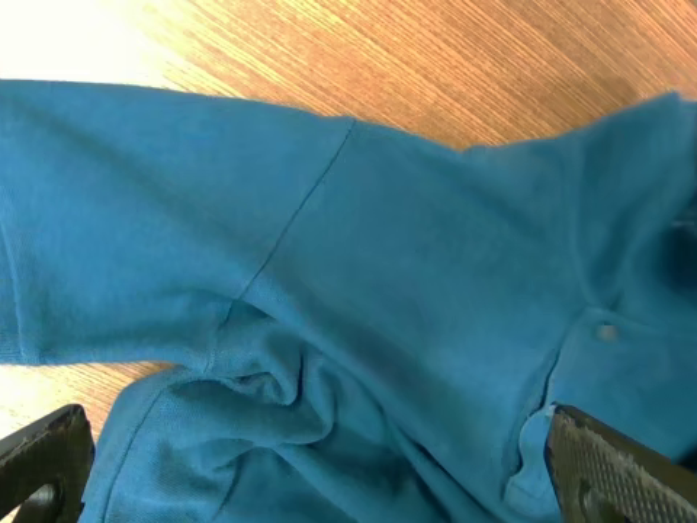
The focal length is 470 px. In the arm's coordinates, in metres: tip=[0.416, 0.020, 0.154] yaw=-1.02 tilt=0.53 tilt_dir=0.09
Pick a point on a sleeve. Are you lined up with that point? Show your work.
Sleeve: at (127, 189)
Where the gripper would land: (245, 331)
Gap right in the picture ≈ -0.058 m
Gap up in the picture ≈ 0.071 m
Picture right, in the arm's axes = (cos(yaw), sin(yaw)) = (cos(-1.02), sin(-1.02)) = (0.523, -0.852)
Picture up, in the arm's axes = (-sin(yaw), cos(yaw)) = (0.852, 0.523)
Move = gap right × picture right + gap up × picture up = -0.058 × (0.523, -0.852) + 0.071 × (0.852, 0.523) = (0.030, 0.087) m
Goal = tip + move = (0.416, 0.020) + (0.030, 0.087) = (0.446, 0.107) m
Distance to move = √(0.030² + 0.087²) = 0.092 m
Lined up (within 0.02 m)? 0.092 ≥ 0.02, so no
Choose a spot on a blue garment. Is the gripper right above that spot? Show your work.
Blue garment: at (391, 288)
Where the gripper would land: (245, 331)
Gap right in the picture ≈ 0.083 m
Gap up in the picture ≈ 0.022 m
Picture right, in the arm's axes = (cos(yaw), sin(yaw)) = (cos(-1.02), sin(-1.02)) = (0.523, -0.852)
Picture up, in the arm's axes = (-sin(yaw), cos(yaw)) = (0.852, 0.523)
Move = gap right × picture right + gap up × picture up = 0.083 × (0.523, -0.852) + 0.022 × (0.852, 0.523) = (0.062, -0.059) m
Goal = tip + move = (0.416, 0.020) + (0.062, -0.059) = (0.478, -0.039) m
Distance to move = √(0.062² + (-0.059)²) = 0.086 m
Lined up (within 0.02 m)? 0.086 ≥ 0.02, so no
